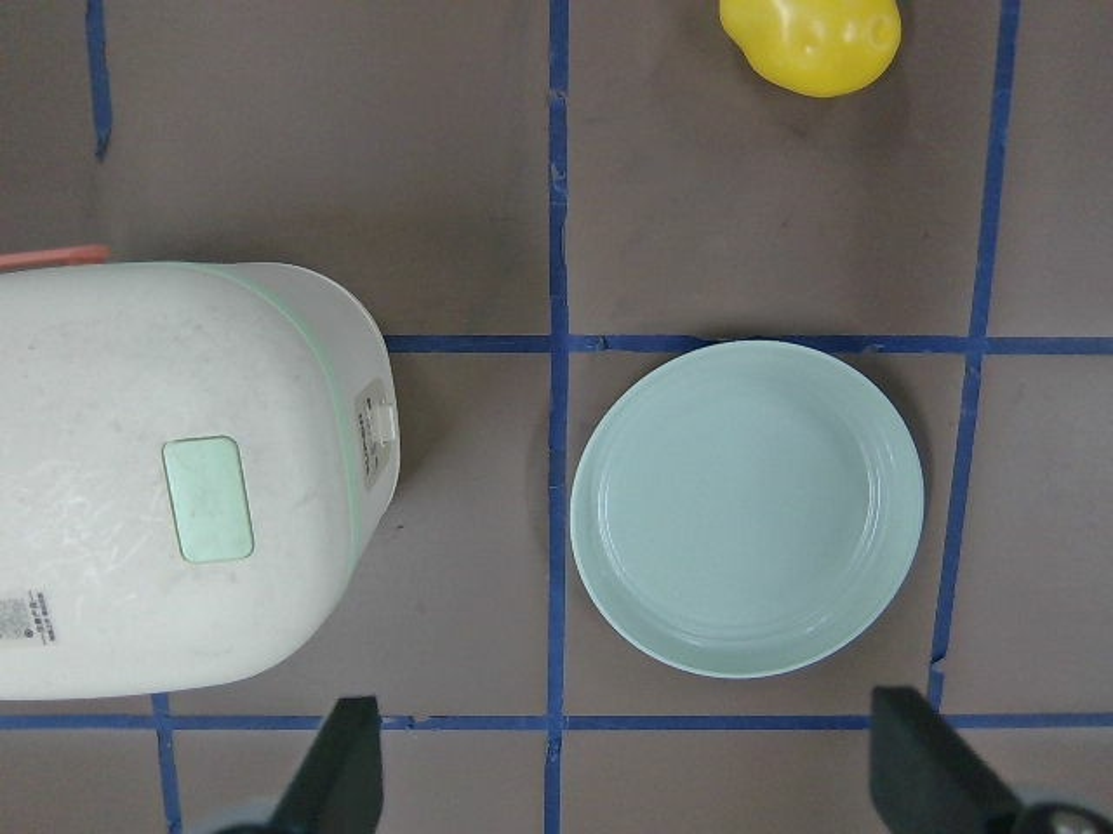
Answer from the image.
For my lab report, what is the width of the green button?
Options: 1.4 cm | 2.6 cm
2.6 cm
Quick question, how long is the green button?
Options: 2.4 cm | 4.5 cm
4.5 cm
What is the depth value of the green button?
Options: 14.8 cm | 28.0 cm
28.0 cm
